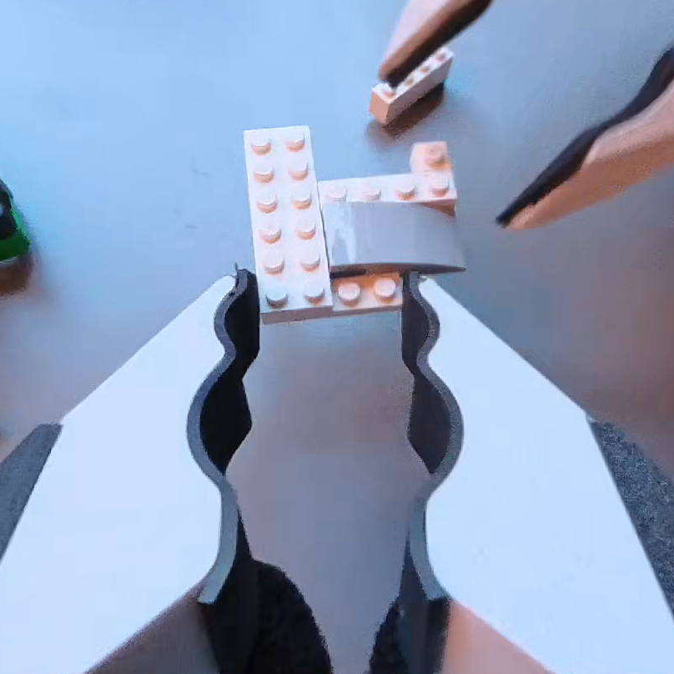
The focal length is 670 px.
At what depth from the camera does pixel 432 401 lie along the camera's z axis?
0.103 m

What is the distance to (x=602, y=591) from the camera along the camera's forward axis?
0.071 m

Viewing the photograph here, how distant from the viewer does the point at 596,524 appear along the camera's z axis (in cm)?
7.9

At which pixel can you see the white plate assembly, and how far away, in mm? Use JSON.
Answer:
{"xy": [316, 224], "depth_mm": 154}

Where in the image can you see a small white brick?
(411, 86)

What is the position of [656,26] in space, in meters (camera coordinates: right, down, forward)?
(0.121, -0.117, 0.258)

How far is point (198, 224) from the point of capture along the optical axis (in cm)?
20.1

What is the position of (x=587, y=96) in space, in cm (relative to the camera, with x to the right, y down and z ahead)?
(8.9, -8.4, 24.0)

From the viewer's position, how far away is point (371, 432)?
17.9cm

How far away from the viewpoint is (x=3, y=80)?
21.7 centimetres

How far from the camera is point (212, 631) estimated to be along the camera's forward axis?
0.069 metres

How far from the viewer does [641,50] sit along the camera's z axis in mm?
252
